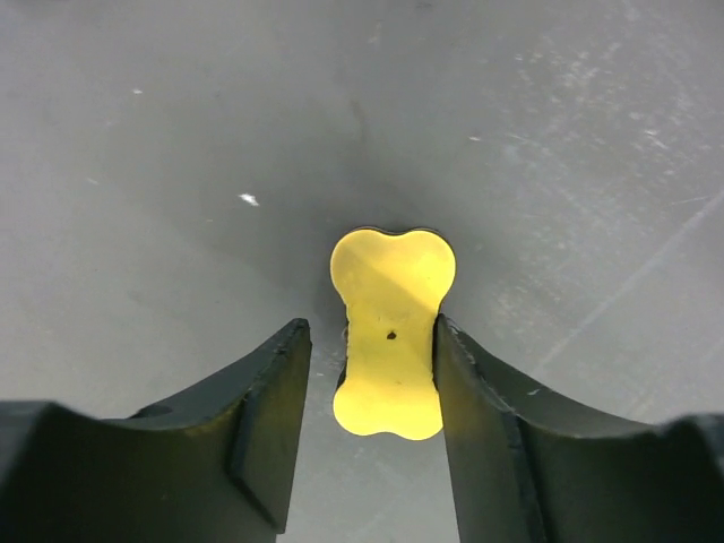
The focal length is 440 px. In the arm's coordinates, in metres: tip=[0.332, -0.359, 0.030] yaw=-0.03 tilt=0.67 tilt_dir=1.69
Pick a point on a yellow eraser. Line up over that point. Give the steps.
Yellow eraser: at (390, 277)
Going straight down, the gripper lands at: (370, 329)
Offset right in the picture ≈ 0.008 m
Offset up in the picture ≈ 0.020 m
Picture right, in the arm's axes = (cos(yaw), sin(yaw)) = (cos(-0.03), sin(-0.03)) = (1.000, -0.030)
Picture up, in the arm's axes = (-sin(yaw), cos(yaw)) = (0.030, 1.000)
Move = offset right × picture right + offset up × picture up = 0.008 × (1.000, -0.030) + 0.020 × (0.030, 1.000) = (0.009, 0.020) m
Target = tip + move = (0.332, -0.359) + (0.009, 0.020) = (0.341, -0.339) m
Distance to move = √(0.009² + 0.020²) = 0.022 m
Lined up already (within 0.02 m)? 0.022 ≥ 0.02, so no
